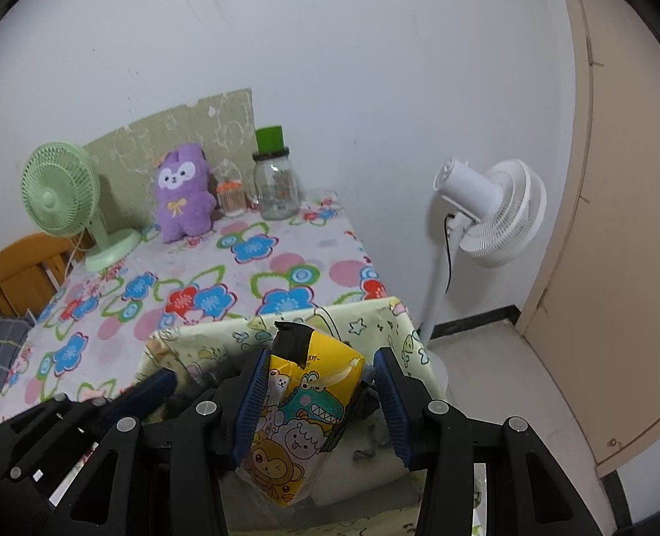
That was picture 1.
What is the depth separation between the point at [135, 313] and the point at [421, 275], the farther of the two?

approx. 54.7 centimeters

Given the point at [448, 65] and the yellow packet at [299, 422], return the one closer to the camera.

the yellow packet at [299, 422]

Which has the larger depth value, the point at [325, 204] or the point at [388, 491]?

the point at [325, 204]

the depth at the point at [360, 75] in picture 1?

approx. 53.0 centimeters

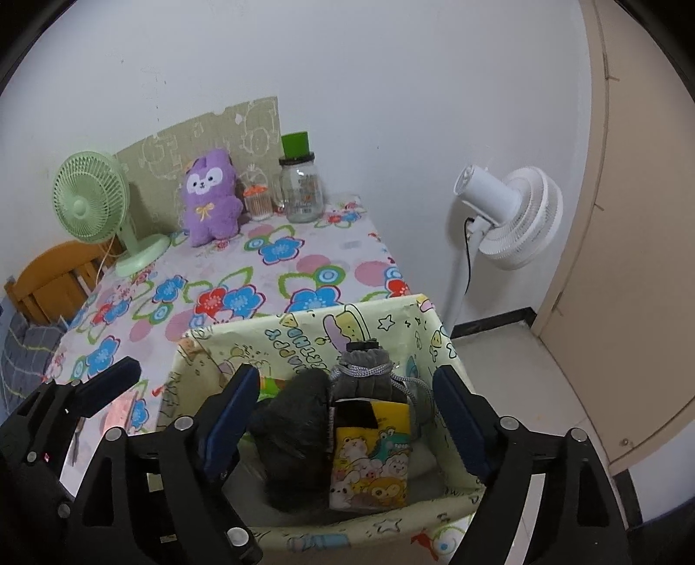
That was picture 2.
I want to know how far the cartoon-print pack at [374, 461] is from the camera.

approx. 13.9 centimeters

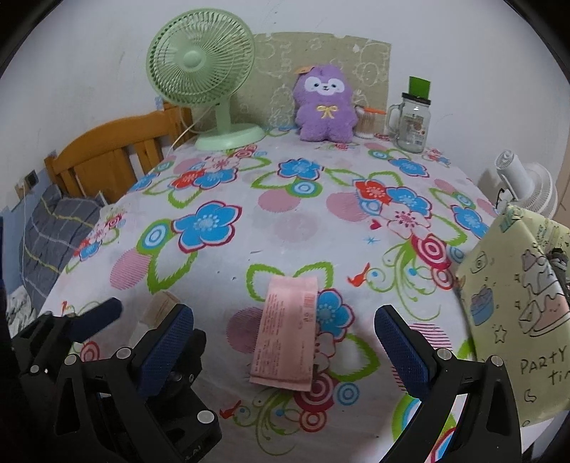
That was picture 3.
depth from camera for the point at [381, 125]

approx. 50.6 centimeters

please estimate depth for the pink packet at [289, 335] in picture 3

approx. 14.1 centimeters

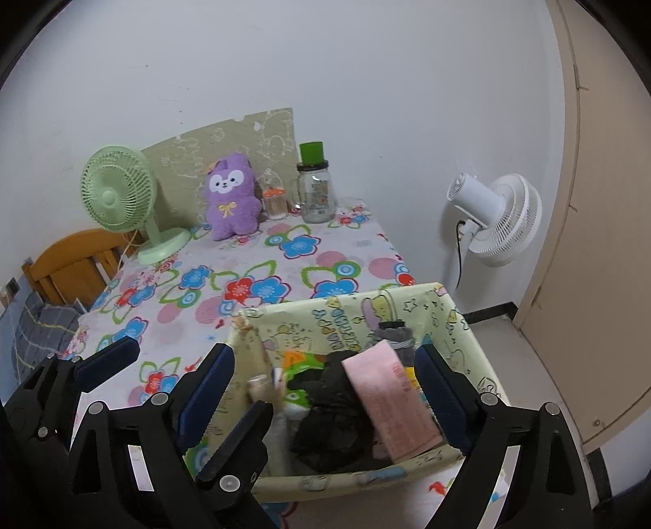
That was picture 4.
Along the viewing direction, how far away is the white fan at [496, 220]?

approx. 54.5 centimeters

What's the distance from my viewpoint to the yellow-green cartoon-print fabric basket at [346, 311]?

approx. 22.4 centimeters

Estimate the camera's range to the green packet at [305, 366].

approx. 22.4 centimeters

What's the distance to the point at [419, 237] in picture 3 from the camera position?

approx. 21.8 centimeters

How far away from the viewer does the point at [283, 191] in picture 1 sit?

approx. 51.8 centimeters

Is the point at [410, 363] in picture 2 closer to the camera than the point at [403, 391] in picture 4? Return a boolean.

false

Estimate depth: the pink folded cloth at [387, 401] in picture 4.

approx. 16.0 centimeters

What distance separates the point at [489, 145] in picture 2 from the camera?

approx. 59.4 centimeters

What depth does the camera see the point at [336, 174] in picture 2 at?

approx. 61.8 centimeters

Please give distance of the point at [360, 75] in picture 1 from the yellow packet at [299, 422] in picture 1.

approx. 67.6 centimeters

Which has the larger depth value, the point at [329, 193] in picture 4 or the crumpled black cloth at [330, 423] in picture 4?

the point at [329, 193] in picture 4

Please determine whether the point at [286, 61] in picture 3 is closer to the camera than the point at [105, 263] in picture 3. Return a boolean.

false

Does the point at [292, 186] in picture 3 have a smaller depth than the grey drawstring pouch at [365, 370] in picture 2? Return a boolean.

false

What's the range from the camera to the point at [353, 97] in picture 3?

approx. 47.2 centimeters

